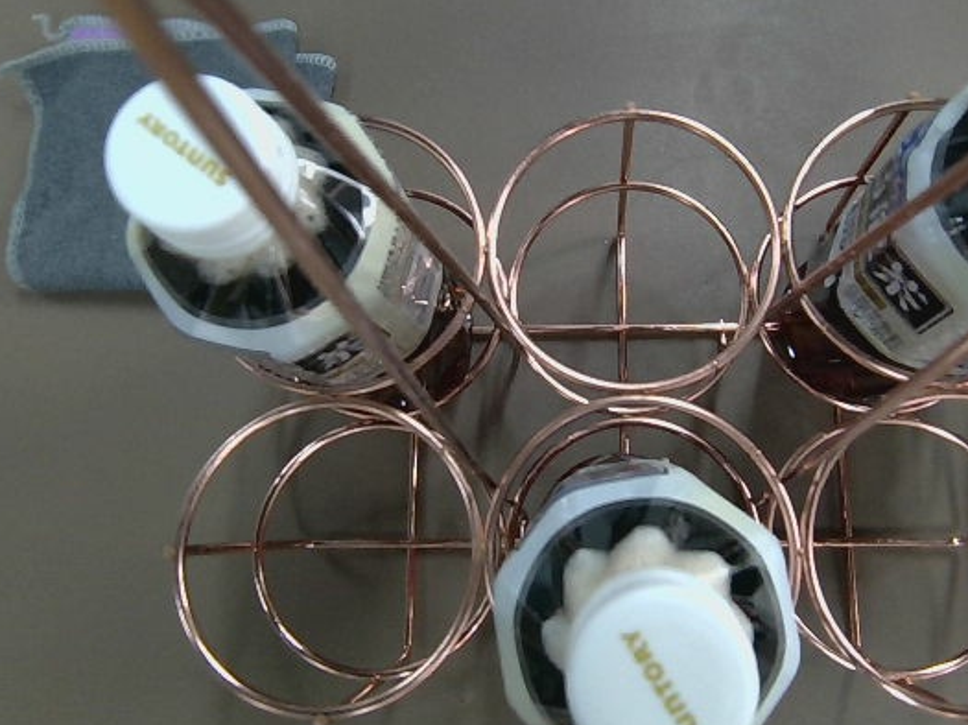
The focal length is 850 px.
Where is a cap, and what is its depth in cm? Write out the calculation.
Location: (661, 666)
Edges: (566, 676), (758, 676)
Size in the image = 758 - 566 = 192 px
True size: about 3.1 cm
Depth = focal length * true size / size in the image = 850 * 3.1 / 192 = 13.7 cm
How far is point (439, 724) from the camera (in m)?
0.337
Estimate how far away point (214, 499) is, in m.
0.356
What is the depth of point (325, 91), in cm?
38.1
